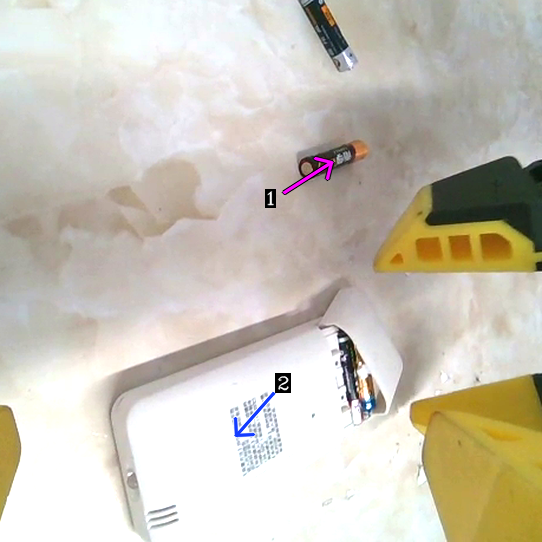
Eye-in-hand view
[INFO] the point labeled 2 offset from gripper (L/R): Right 0.2 inches.
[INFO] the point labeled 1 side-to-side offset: Right 2.0 inches.
